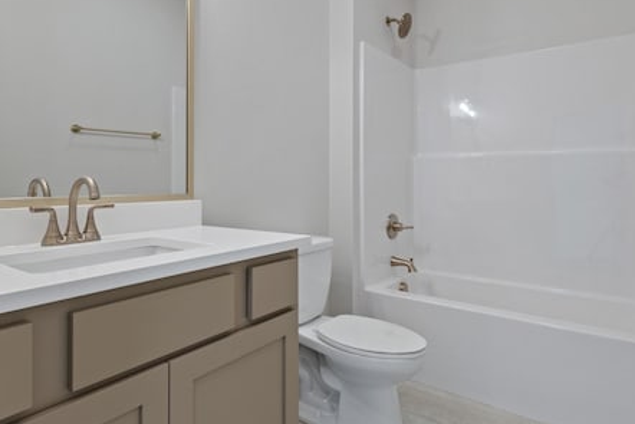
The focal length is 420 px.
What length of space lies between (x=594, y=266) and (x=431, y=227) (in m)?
0.90

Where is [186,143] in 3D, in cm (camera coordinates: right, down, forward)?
(-49, -26, 151)

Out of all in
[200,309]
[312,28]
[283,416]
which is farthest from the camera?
[312,28]

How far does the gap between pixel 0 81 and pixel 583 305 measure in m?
2.73

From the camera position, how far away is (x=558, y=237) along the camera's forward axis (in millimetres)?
2419

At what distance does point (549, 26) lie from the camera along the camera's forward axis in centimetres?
240

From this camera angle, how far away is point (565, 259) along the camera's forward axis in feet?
7.89

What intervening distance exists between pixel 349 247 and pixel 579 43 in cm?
170

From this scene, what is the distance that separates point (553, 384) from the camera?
1.87 metres

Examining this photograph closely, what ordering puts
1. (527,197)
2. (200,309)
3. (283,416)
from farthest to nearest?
(527,197), (283,416), (200,309)

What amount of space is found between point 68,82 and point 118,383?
90 centimetres

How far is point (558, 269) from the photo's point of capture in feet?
7.97

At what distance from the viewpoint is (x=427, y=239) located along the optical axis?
2.85m

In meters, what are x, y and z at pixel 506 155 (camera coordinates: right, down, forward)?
(1.13, -0.35, 2.55)

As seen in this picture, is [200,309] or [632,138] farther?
[632,138]

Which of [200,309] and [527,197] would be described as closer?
[200,309]

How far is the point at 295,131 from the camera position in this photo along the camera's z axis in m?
2.04

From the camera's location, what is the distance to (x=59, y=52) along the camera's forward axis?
3.80 ft

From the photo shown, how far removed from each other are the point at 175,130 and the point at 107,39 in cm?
36

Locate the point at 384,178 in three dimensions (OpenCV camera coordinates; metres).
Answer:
(0.39, -0.20, 2.49)

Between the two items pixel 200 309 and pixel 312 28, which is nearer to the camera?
pixel 200 309

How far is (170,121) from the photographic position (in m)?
1.46

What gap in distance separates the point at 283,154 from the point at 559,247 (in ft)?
5.40
